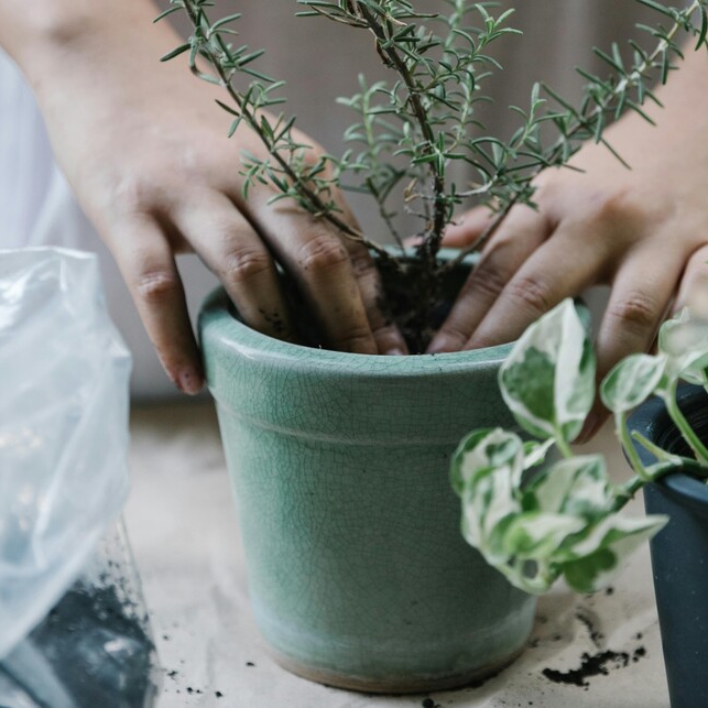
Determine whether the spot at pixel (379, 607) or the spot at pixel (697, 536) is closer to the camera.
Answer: The spot at pixel (697, 536)
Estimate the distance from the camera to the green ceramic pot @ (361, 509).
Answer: Roughly 0.557 meters
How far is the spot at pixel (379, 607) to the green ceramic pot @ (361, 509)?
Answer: Roughly 0.041 meters
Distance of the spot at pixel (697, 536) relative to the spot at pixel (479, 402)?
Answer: Roughly 0.093 meters
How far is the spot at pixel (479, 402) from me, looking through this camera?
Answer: Roughly 0.539 meters
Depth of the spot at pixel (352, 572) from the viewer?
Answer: Roughly 0.568 meters
